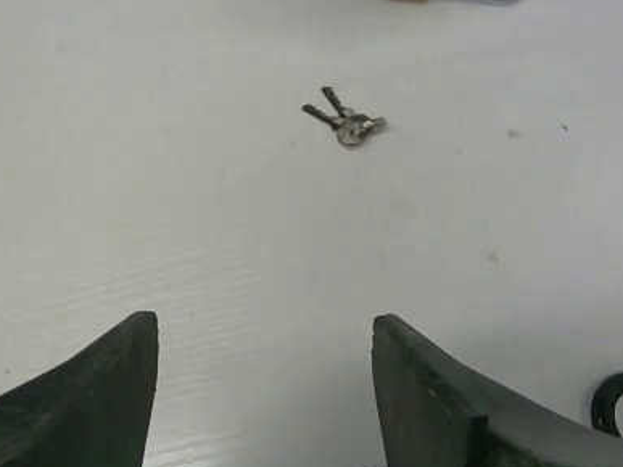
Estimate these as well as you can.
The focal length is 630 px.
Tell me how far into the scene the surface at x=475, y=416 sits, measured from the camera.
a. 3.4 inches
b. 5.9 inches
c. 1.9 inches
a
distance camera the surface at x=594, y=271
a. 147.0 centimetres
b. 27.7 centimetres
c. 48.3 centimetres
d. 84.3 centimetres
b
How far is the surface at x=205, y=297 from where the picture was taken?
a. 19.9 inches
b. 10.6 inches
b
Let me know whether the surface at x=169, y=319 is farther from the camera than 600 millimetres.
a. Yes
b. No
b
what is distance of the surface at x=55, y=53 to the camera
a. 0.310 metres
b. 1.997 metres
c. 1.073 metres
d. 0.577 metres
a
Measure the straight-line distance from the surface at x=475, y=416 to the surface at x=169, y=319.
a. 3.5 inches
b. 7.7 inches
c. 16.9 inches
b
